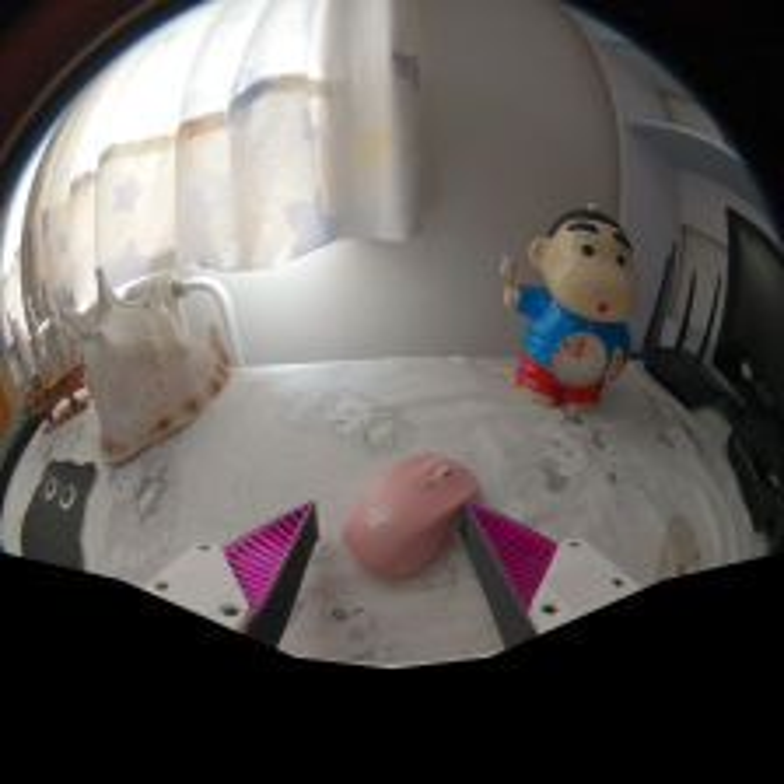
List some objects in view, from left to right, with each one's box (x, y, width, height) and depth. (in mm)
pink computer mouse: [343, 452, 137, 126], 185 mm
cartoon boy figurine clock: [504, 203, 133, 207], 273 mm

